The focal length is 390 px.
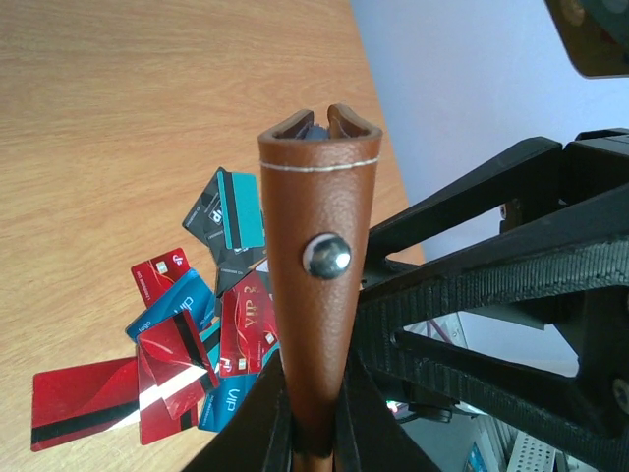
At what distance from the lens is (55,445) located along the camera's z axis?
27.9 centimetres

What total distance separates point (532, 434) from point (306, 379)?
0.06 metres

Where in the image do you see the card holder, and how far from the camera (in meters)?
(319,296), 0.058 meters

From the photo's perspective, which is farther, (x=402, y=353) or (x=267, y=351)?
(x=267, y=351)

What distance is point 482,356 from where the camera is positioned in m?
0.10

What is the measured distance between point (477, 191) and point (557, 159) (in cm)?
2.6

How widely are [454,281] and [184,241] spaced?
333mm

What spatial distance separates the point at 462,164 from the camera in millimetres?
682

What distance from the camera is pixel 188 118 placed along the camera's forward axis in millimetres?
400

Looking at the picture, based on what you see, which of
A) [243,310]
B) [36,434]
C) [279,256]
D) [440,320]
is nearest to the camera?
[279,256]

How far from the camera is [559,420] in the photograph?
0.09 meters

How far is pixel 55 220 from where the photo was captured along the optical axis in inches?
11.80

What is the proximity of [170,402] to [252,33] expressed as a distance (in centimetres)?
43.2

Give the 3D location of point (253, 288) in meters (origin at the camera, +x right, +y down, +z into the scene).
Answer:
(-0.065, 0.061, 0.426)

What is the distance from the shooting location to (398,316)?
9.1 cm

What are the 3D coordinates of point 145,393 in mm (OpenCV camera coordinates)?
(-143, 139, 330)

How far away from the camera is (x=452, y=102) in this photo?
2.154 feet

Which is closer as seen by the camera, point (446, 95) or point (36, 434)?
point (36, 434)
